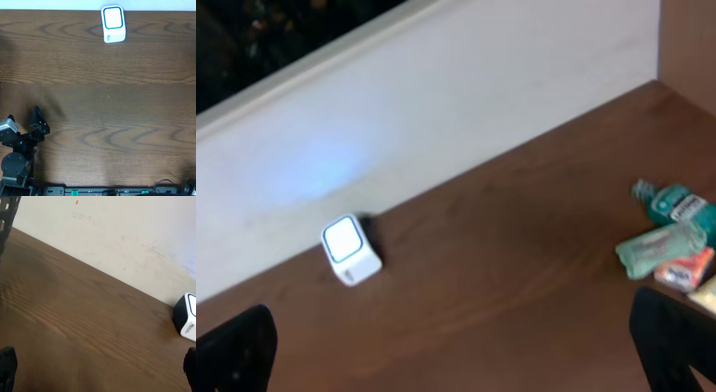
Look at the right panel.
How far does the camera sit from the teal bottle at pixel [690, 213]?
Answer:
About 21.9 in
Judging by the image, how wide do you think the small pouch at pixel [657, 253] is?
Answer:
About 2.1 in
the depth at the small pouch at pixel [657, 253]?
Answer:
About 20.6 in
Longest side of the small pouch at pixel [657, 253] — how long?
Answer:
About 5.0 in
